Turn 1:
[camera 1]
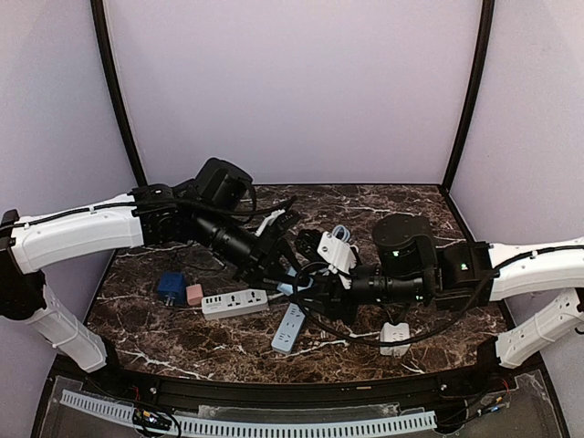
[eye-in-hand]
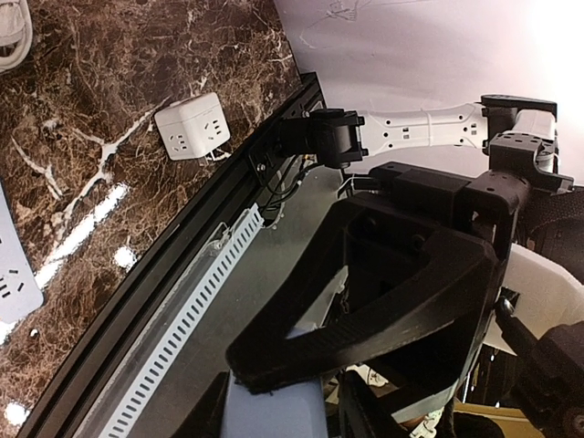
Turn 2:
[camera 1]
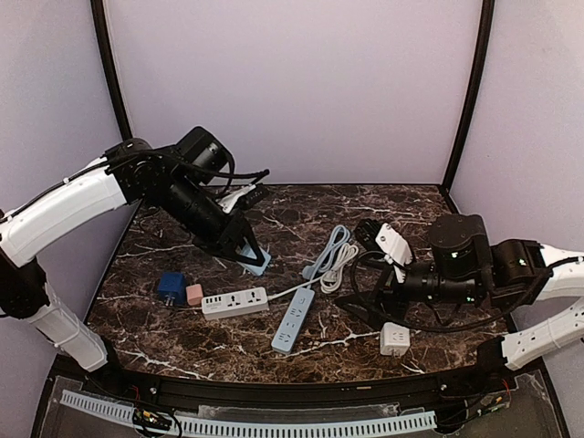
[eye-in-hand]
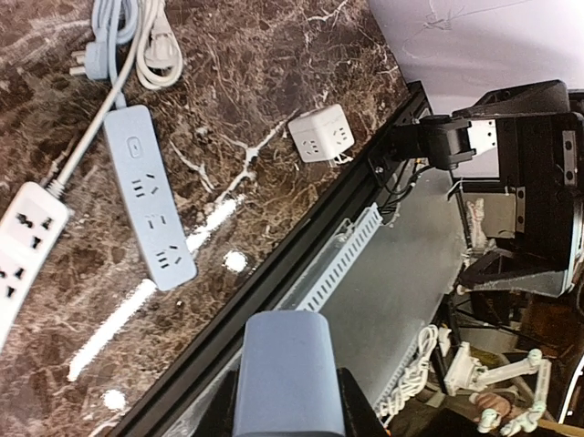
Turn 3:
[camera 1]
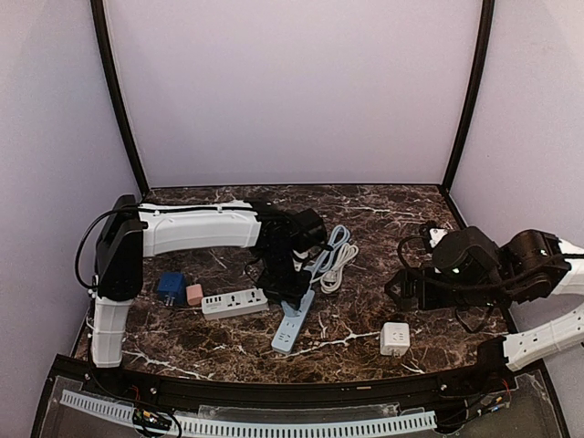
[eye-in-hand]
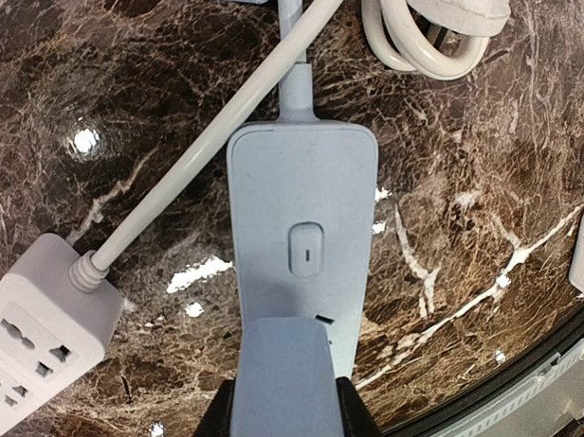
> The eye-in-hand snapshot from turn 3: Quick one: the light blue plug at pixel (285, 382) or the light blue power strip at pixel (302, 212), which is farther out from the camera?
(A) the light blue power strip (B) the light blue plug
(A)
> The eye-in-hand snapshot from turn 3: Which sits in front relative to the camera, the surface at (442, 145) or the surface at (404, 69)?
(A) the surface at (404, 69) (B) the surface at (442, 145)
(A)
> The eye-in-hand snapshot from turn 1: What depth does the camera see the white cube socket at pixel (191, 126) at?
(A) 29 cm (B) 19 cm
(A)
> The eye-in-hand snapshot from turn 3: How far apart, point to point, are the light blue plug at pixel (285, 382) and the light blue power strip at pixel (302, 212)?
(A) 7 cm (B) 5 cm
(B)
